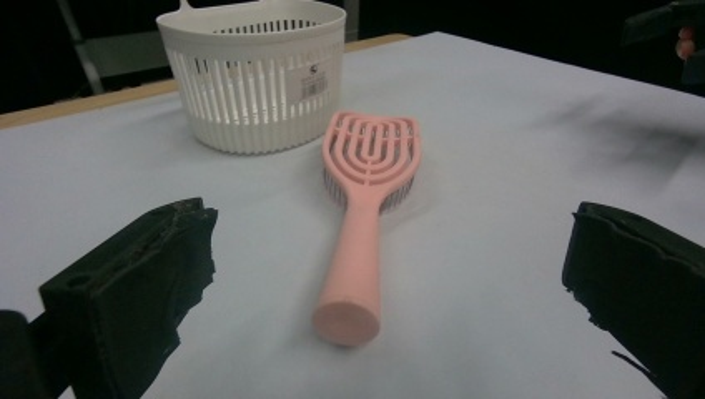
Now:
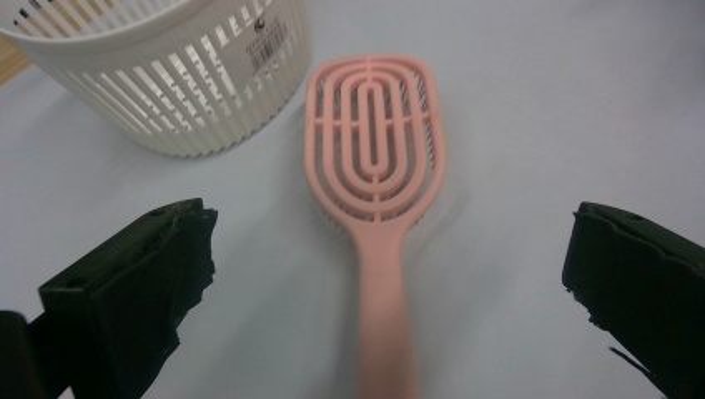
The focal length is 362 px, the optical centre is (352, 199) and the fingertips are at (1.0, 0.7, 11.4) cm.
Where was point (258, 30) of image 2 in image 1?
[312, 72]
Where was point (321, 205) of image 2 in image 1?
[330, 171]
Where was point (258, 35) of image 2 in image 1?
[311, 75]
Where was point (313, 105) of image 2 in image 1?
[335, 121]
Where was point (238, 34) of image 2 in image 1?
[300, 66]
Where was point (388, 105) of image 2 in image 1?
[385, 132]
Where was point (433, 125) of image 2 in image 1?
[414, 143]
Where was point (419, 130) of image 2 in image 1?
[404, 144]
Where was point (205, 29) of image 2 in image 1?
[283, 54]
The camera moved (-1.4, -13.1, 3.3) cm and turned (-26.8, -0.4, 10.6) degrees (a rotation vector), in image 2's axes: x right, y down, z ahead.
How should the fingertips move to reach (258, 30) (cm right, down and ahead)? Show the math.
In image 1: (312, 72)
Lens distortion: small
With the camera's turn undone = (312, 72) rotated by (26.8, 0.4, -10.6) degrees = (251, -161)
Disparity in y = -161 - 30 = -191 px
Pixels from centre = -161 - 199 = -360 px
Depth = (focal length * move down - pixels from centre * move ahead) / disparity = (362 * (-13.1) - (-360) * 3.3) / (-191) = (-4742.2 - (-1188)) / (-191) = -3554.2 / (-191) = 18.6 cm
Right of the camera = (x - centre x) * depth / focal length = (258 - 352) * 18.6 / 362 = -4.8 cm
Down from the camera = (y - centre y) * depth / focal length = (30 - 199) * 18.6 / 362 = -8.7 cm
From the fingertips = (right, down, depth) - fingertips = (-4.8, -8.7, 18.6) - (1.0, 0.7, 11.4) = (-5.8, -9.4, 7.2) cm
Is that point where the fingertips would close? no
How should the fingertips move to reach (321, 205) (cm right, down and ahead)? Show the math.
In image 1: (330, 171)
Lens distortion: small
With the camera's turn undone = (330, 171) rotated by (26.8, 0.4, -10.6) degrees = (306, -14)
Disparity in y = -14 - 205 = -219 px
Pixels from centre = -14 - 199 = -213 px
Depth = (focal length * move down - pixels from centre * move ahead) / disparity = (362 * (-13.1) - (-213) * 3.3) / (-219) = (-4742.2 - (-702.9)) / (-219) = -4039.3 / (-219) = 18.4 cm
Right of the camera = (x - centre x) * depth / focal length = (321 - 352) * 18.4 / 362 = -1.6 cm
Down from the camera = (y - centre y) * depth / focal length = (205 - 199) * 18.4 / 362 = 0.3 cm
From the fingertips = (right, down, depth) - fingertips = (-1.6, 0.3, 18.4) - (1.0, 0.7, 11.4) = (-2.6, -0.4, 7.0) cm
Is that point where the fingertips would close? no
